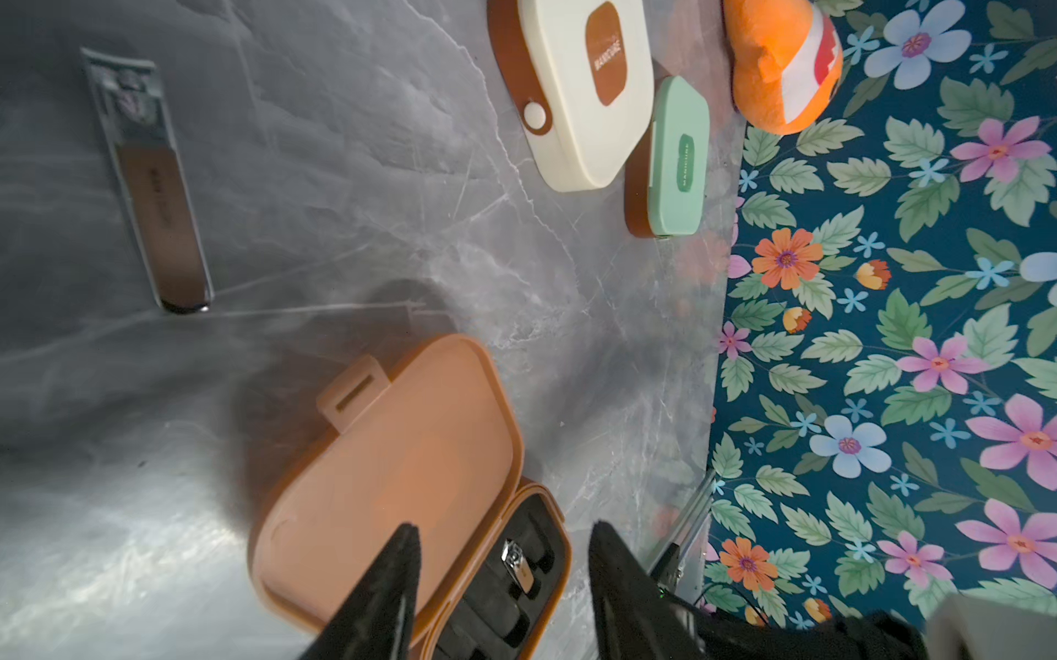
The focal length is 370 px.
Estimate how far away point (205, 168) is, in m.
0.103
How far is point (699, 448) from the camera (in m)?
0.567
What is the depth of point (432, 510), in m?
0.162
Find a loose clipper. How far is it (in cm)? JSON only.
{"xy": [152, 177], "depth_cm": 9.0}
